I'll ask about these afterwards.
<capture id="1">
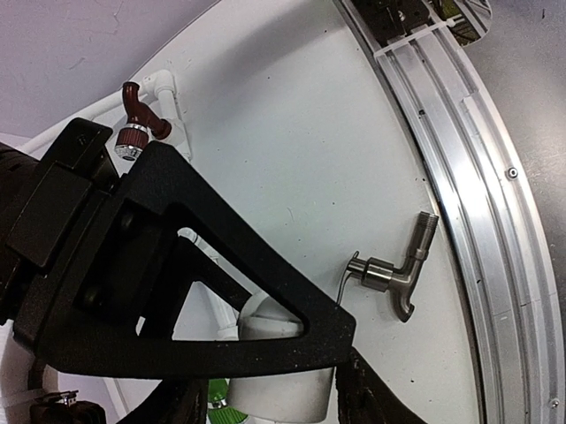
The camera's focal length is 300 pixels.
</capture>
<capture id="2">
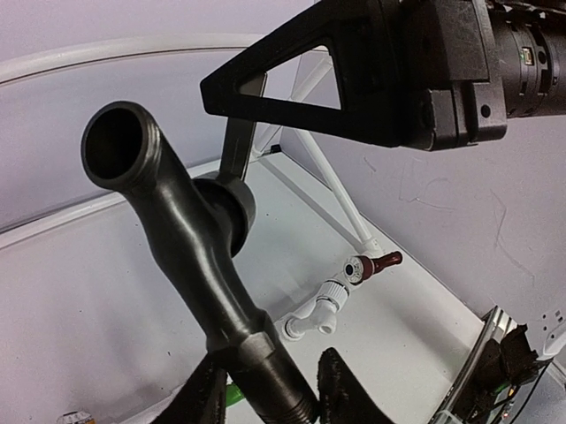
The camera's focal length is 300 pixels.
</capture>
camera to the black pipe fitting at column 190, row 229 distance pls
6.5 cm
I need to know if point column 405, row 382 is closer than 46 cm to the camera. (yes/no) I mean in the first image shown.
Yes
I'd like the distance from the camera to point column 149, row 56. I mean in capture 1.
53.0 cm
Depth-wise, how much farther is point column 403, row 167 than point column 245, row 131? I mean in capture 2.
50.3 cm
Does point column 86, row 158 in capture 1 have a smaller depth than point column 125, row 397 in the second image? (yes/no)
Yes
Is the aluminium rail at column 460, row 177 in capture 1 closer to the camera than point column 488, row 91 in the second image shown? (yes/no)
No
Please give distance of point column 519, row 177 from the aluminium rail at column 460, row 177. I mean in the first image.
6.0 cm
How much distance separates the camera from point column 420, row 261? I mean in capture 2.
65.2 cm
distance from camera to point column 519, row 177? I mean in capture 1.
21.1 cm
